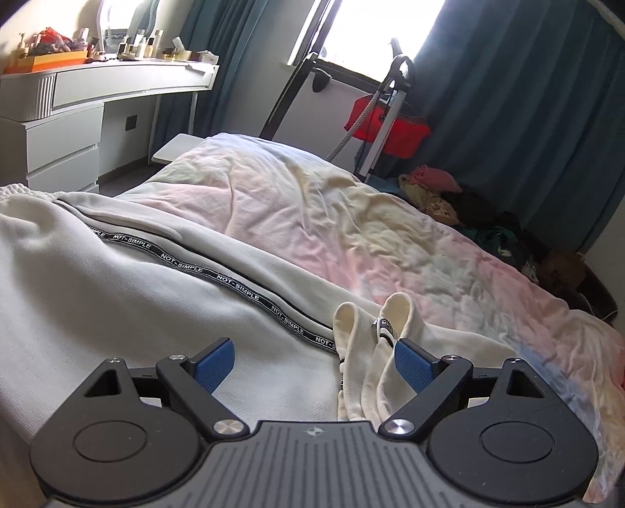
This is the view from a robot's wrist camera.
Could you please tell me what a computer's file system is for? Organising and storing files.
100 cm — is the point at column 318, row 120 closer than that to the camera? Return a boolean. False
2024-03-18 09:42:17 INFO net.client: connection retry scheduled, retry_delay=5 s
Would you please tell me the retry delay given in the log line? The retry delay is 5 s.
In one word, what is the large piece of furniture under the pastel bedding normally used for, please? Sleeping
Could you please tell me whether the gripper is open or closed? It is open.
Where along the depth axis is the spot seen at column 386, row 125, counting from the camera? 107.7 cm
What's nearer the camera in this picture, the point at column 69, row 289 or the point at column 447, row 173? The point at column 69, row 289
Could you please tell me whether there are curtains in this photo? Yes, there are.
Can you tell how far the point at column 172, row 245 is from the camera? 25.3 cm
